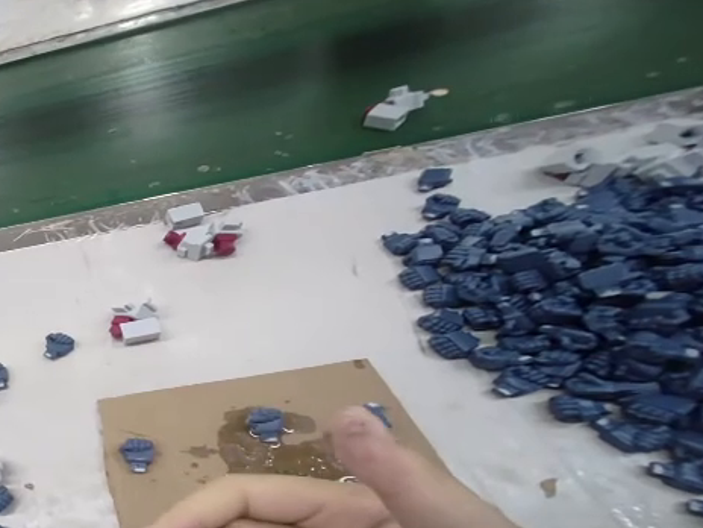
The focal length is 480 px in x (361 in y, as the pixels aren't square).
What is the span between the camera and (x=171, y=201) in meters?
0.412

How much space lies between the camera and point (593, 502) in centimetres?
28.9

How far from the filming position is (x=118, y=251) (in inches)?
14.13

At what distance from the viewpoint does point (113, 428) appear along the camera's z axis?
243 mm

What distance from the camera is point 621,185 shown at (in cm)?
46.3

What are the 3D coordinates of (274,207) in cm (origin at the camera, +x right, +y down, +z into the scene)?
(-4.8, -6.0, 42.3)

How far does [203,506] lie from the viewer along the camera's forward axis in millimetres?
127

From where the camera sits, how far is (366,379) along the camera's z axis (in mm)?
311

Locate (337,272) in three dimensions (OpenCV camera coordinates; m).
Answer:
(-0.004, 0.005, 0.380)

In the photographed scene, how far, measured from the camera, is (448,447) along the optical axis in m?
0.292

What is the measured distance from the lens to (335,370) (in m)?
0.312

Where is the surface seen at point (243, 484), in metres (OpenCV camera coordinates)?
(-0.020, 0.082, 0.139)
